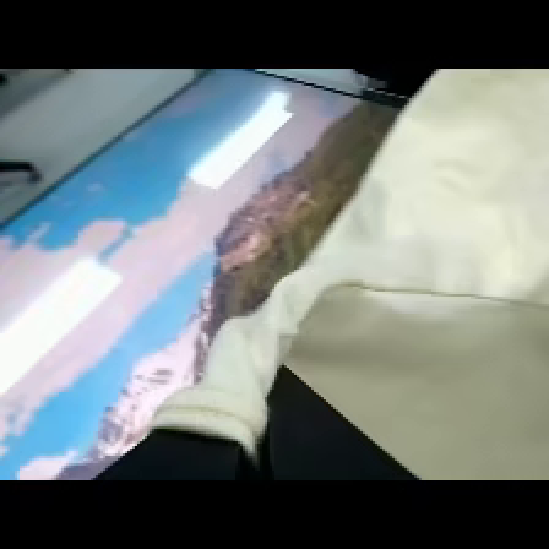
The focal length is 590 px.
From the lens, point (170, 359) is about 0.858 m away.
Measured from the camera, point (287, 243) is 1.005 m away.
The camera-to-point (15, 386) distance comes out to 0.847 m.
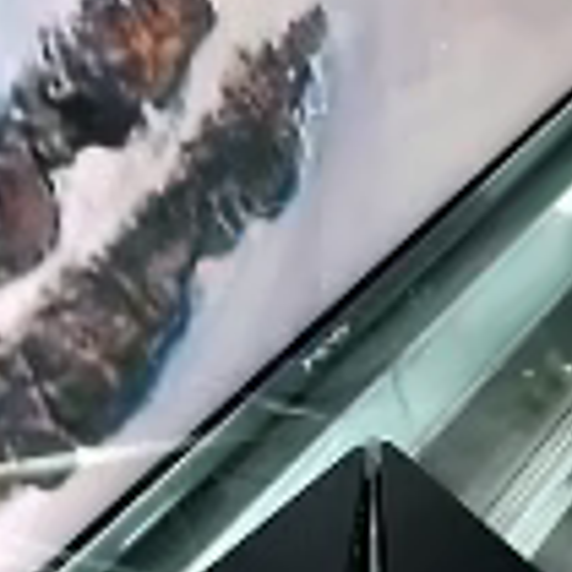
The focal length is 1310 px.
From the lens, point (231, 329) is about 0.521 m away.
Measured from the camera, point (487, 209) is 0.611 m away.
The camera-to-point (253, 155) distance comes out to 0.529 m.
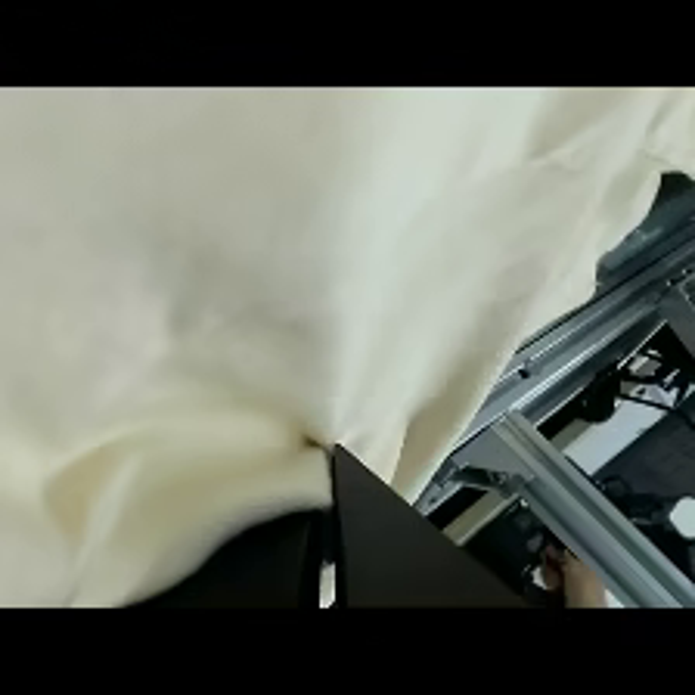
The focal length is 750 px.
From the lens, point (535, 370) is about 0.365 m away.
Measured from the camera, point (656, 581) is 0.302 m away.
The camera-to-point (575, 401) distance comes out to 0.621 m.
